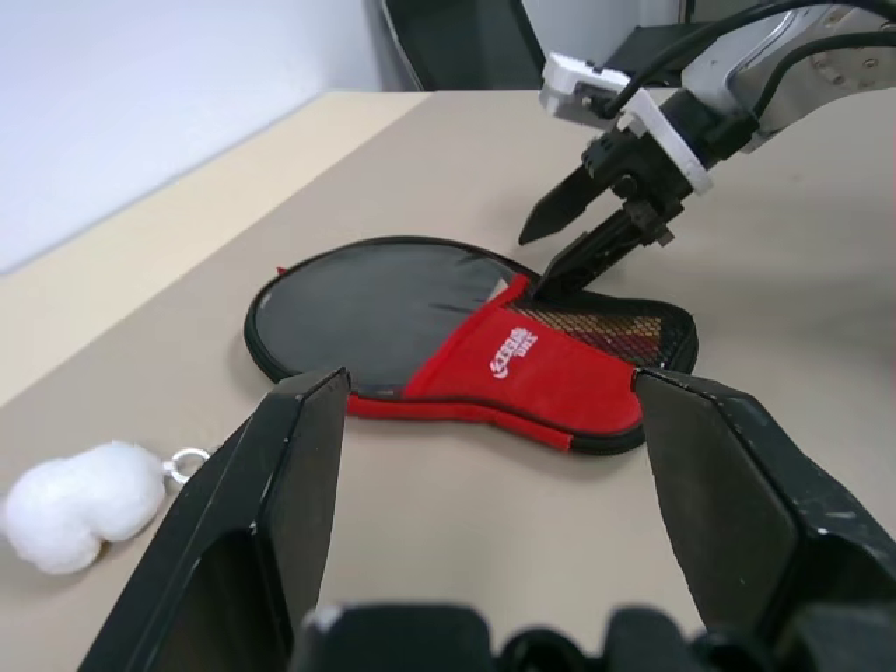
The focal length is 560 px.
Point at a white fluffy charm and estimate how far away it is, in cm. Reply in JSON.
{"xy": [70, 504], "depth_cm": 23.5}
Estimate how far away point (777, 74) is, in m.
0.271
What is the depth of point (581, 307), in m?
0.352
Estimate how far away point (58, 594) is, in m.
0.242
